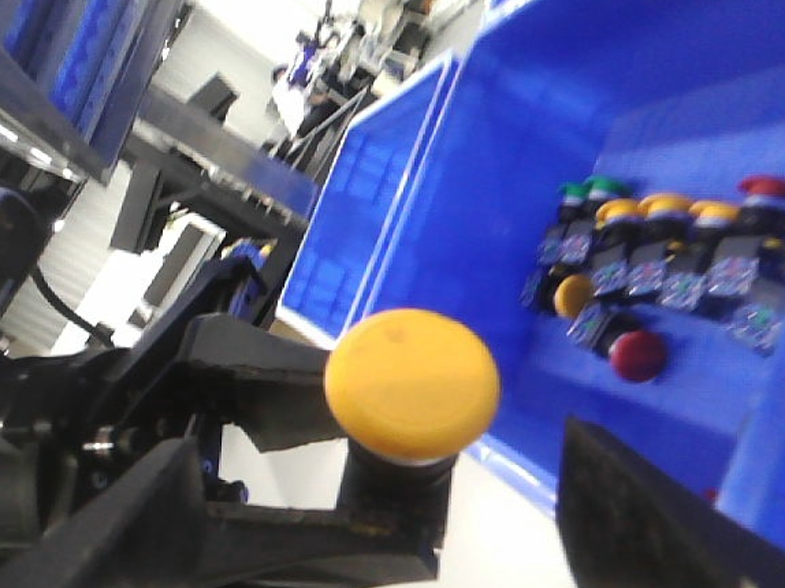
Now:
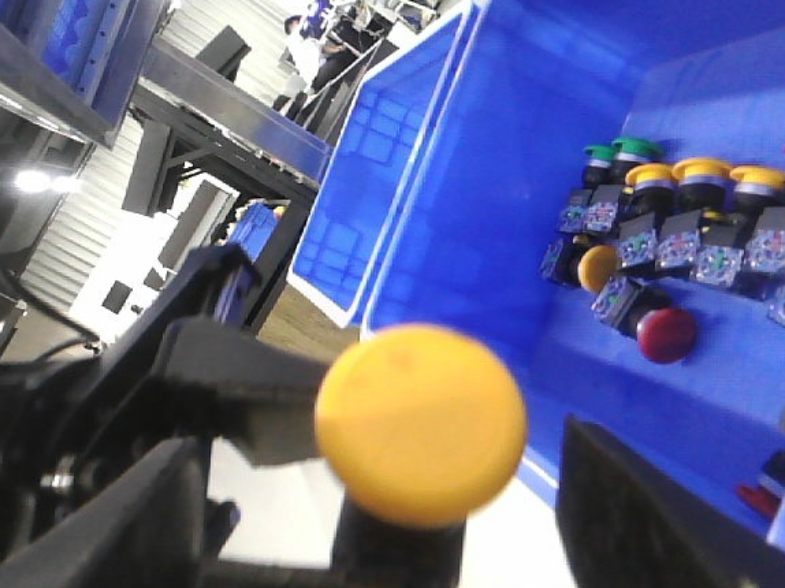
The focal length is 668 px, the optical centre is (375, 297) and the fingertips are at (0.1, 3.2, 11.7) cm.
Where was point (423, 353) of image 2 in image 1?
[413, 329]
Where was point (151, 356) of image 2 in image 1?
[175, 346]
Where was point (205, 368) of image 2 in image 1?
[224, 355]
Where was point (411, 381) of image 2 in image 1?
[404, 349]
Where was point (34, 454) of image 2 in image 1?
[77, 424]
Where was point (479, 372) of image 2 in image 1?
[460, 343]
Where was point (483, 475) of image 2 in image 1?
[465, 420]
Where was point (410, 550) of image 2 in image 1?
[403, 503]
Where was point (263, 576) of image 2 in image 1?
[279, 517]
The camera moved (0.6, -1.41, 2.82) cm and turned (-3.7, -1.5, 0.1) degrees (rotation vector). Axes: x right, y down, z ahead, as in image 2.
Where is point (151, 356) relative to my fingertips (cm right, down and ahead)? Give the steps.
Same point in image 1: (175, 346)
Lens distortion: small
Without the rotation = (175, 346) rotated by (3.7, 1.5, -0.1) degrees = (194, 303)
Parallax in y = 303 − 356 = -53 px
Pixels from centre = 303 − 297 = 6 px
Depth = (focal length × move down − pixels from centre × move ahead) / parallax = (668 × (-1.41) − 6 × 2.82) / (-53) = (-941.88 − 16.92) / (-53) = -958.8 / (-53) = 18.1 cm
Right of the camera = (x − centre x) × depth / focal length = (151 − 375) × 18.1 / 668 = -6.1 cm
Down from the camera = (y − centre y) × depth / focal length = (356 − 297) × 18.1 / 668 = 1.6 cm
From the fingertips = (right, down, depth) − fingertips = (-6.1, 1.6, 18.1) − (0.1, 3.2, 11.7) = (-6.2, -1.6, 6.4) cm
Between the fingers? no
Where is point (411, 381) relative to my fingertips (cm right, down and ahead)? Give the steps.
Same point in image 1: (404, 349)
Lens distortion: small
Without the rotation = (404, 349) rotated by (3.7, 1.5, -0.1) degrees = (421, 306)
Parallax in y = 306 − 381 = -75 px
Pixels from centre = 306 − 297 = 9 px
Depth = (focal length × move down − pixels from centre × move ahead) / parallax = (668 × (-1.41) − 9 × 2.82) / (-75) = (-941.88 − 25.38) / (-75) = -967.26 / (-75) = 12.9 cm
Right of the camera = (x − centre x) × depth / focal length = (411 − 375) × 12.9 / 668 = 0.7 cm
Down from the camera = (y − centre y) × depth / focal length = (381 − 297) × 12.9 / 668 = 1.6 cm
From the fingertips = (right, down, depth) − fingertips = (0.7, 1.6, 12.9) − (0.1, 3.2, 11.7) = (0.6, -1.6, 1.2) cm
Between the fingers? no
